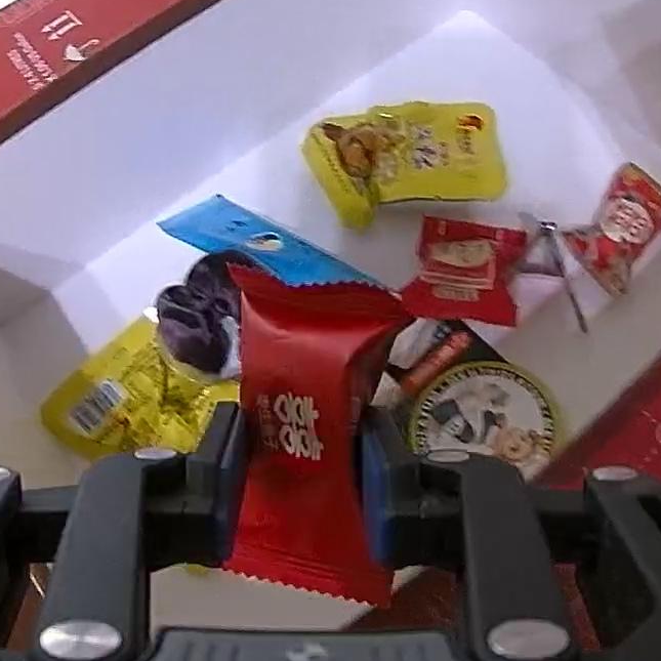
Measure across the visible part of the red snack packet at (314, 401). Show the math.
Actual size ≈ 6.3 cm
Endpoints: (303, 589), (321, 286)
Apparent size = √((321 - 303)² + (589 - 286)²) = 304 px
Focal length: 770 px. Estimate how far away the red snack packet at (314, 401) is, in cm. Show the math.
Distance from the camera = focal length × actual size / apparent size = 770 × 6.3 / 304 = 16.0 cm
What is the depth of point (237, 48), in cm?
36.4
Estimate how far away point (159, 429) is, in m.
0.323
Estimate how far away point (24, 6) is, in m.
0.538
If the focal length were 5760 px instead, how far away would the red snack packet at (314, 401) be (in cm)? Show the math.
Distance from the camera = focal length × actual size / apparent size = 5760 × 6.3 / 304 = 119.4 cm
